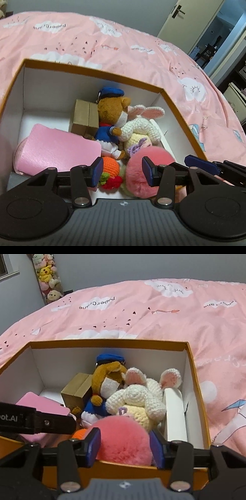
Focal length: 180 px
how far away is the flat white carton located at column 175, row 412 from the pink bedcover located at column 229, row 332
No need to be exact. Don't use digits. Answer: twenty-six centimetres
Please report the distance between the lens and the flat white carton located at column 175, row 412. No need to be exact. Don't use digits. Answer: twenty-four centimetres
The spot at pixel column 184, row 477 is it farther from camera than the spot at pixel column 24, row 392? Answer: no
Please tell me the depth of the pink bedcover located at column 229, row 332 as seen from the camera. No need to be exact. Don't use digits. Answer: thirty-seven centimetres
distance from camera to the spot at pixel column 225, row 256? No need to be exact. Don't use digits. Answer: one hundred forty-four centimetres
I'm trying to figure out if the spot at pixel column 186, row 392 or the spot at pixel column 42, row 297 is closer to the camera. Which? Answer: the spot at pixel column 186, row 392
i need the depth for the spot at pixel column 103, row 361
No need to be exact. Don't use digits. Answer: twenty-nine centimetres
